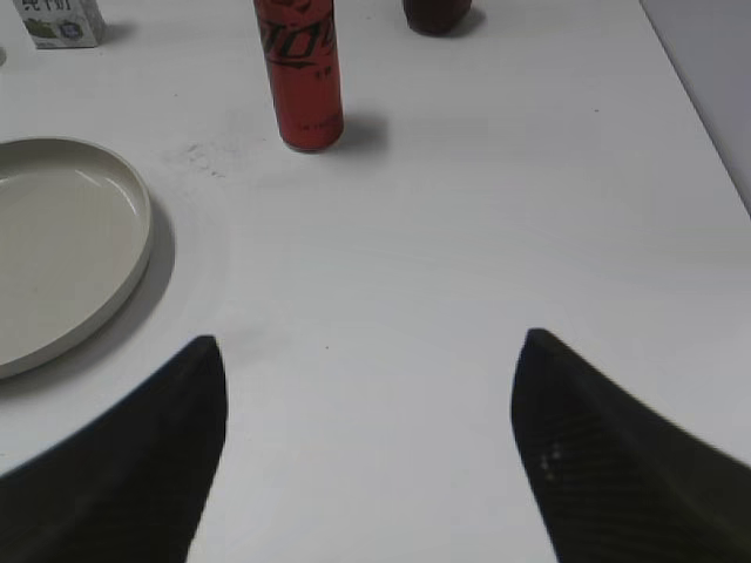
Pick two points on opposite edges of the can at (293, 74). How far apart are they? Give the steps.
Physical span ≈ 5.4 cm
Opposite edges: (268, 77), (339, 70)
Apparent span = √((339 - 268)² + (77 - 70)²) = 71 px
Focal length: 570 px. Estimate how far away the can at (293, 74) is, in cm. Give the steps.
Depth = focal length · physical span / apparent span = 570 · 5.4 / 71 = 43.4 cm
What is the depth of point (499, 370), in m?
0.363
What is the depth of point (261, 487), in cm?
32.5
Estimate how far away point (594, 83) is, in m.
0.533
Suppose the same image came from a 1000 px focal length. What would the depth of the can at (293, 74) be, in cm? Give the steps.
Depth = focal length · physical span / apparent span = 1000 · 5.4 / 71 = 76.1 cm
